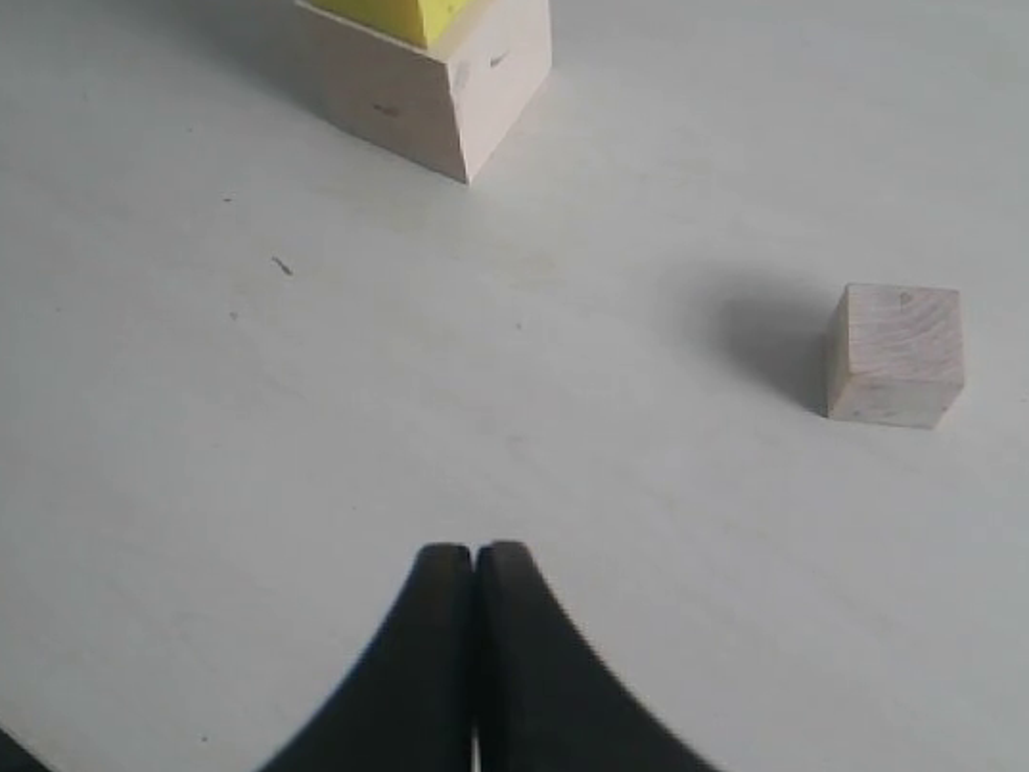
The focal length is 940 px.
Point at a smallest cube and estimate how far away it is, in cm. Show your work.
Location: (897, 336)
Edges: (892, 423), (900, 287)
Apparent span = √((900 − 892)² + (423 − 287)²) = 136 px
Real span ≈ 5.2 cm
Distance = focal length × real span / apparent span = 940 × 5.2 / 136 = 35.9 cm
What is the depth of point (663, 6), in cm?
48.6
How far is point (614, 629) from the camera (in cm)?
34.8
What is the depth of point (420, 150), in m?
0.448
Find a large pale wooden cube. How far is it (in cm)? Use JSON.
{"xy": [441, 102], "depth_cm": 40.5}
